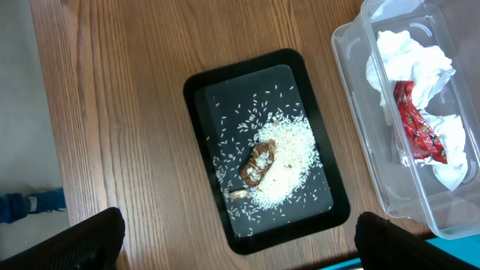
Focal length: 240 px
### Before I go further, how long is the black tray? Report lengths in millimeters. Reply in plain English.
around 287 mm

### Width of the black tray greater than 300 mm?
No.

